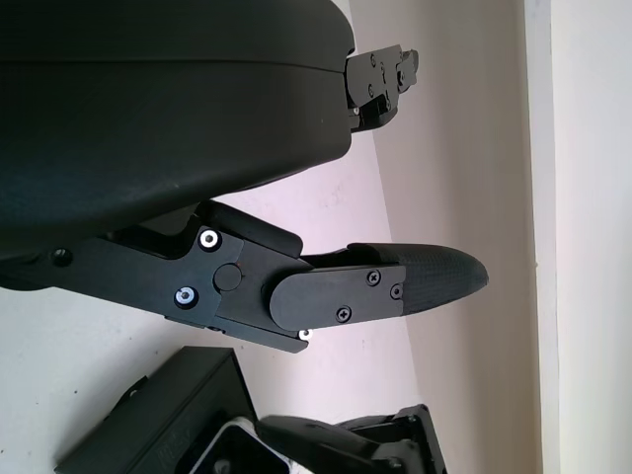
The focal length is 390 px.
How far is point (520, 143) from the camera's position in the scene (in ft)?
1.434

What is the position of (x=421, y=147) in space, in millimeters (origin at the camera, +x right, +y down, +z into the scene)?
(131, -106, 478)

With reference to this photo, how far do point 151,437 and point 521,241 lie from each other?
0.472 metres

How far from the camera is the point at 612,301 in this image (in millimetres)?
505

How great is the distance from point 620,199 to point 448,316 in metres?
0.257

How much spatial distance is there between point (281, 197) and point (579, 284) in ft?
1.446

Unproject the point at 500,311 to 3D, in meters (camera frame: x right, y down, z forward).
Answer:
(0.258, 0.109, 0.538)

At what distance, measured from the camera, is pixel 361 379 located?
0.411 metres

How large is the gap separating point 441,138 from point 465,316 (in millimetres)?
260

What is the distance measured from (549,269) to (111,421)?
49.9 cm

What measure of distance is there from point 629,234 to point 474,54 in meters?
0.289

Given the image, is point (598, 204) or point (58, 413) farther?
point (598, 204)

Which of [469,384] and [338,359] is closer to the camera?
[338,359]

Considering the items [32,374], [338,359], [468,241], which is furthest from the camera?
[468,241]

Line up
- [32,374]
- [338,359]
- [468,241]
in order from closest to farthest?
[32,374] → [338,359] → [468,241]

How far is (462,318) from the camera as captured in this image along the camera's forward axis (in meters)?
0.561

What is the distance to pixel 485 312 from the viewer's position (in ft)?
1.790

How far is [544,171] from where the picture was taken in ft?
1.432

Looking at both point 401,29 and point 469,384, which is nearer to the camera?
point 401,29

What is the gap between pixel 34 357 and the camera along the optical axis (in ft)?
0.473

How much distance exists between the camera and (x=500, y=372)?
0.580 m

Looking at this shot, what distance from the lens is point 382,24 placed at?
438 mm

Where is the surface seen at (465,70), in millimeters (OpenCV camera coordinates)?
(167, -181, 427)
